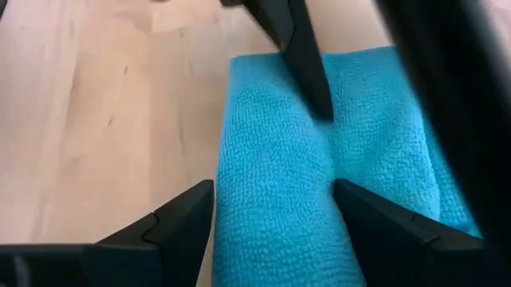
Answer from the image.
Measure the gap from the fingertips to the blue cloth at (283, 246).

2.9 centimeters.

